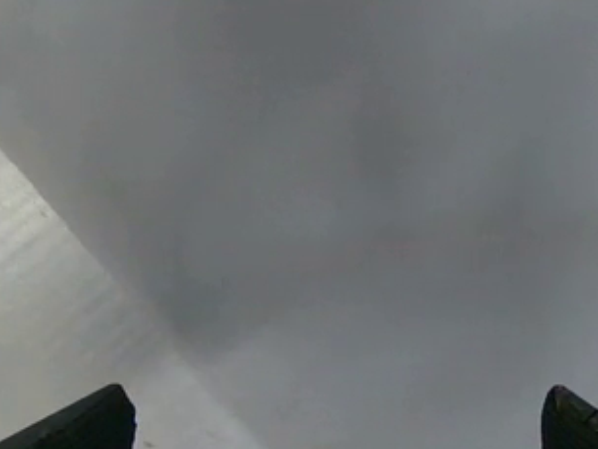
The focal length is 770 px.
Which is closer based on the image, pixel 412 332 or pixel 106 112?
pixel 106 112

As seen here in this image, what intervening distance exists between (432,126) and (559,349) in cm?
7.8

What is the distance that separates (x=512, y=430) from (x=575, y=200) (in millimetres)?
73

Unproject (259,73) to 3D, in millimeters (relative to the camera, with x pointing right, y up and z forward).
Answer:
(-9, 35, 189)

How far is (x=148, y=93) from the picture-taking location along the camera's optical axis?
0.189 metres

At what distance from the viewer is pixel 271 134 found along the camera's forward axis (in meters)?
0.193

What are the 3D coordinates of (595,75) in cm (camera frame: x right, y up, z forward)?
(7.5, 3.8, 19.4)

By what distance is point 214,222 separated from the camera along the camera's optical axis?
0.199 metres

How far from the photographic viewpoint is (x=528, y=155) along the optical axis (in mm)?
199

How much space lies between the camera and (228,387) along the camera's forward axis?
21.4 cm

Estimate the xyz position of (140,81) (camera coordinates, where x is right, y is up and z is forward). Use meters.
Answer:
(-0.037, 0.033, 0.188)

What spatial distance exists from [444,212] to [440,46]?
1.65 inches

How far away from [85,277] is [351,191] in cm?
7.2

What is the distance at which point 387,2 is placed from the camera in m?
0.186

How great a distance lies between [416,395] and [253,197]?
0.075 metres

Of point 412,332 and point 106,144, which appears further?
point 412,332

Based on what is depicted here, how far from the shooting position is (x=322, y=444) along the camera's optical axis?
0.222 metres

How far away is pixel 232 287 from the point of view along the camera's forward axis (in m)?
0.205

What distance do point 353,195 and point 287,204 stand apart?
0.056ft

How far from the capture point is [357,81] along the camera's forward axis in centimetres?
19.1

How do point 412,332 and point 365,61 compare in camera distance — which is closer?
point 365,61
